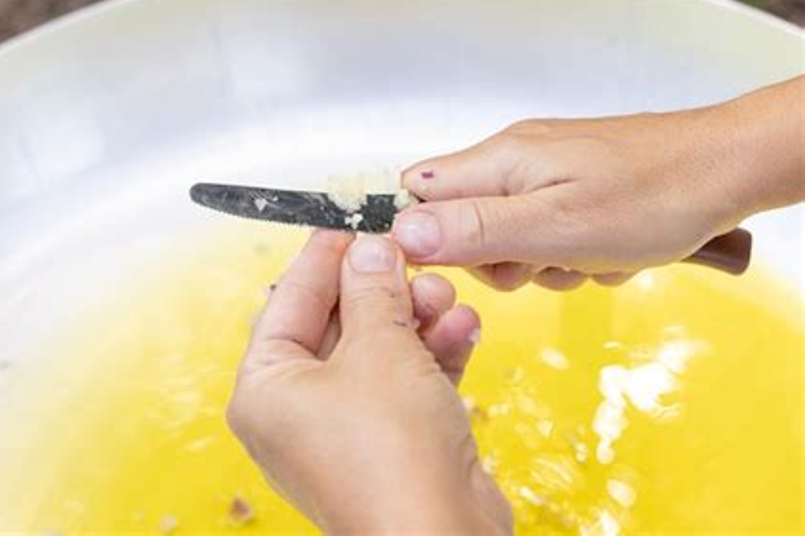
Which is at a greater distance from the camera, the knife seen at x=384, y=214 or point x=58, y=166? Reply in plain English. It would be point x=58, y=166.
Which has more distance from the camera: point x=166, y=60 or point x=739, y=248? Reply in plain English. Point x=166, y=60 is the farther one.
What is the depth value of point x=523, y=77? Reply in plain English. Approximately 78.9 centimetres.
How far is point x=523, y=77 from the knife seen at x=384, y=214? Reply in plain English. My estimate is 23.9 centimetres.
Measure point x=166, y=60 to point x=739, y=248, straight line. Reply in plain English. roughly 32.1 centimetres
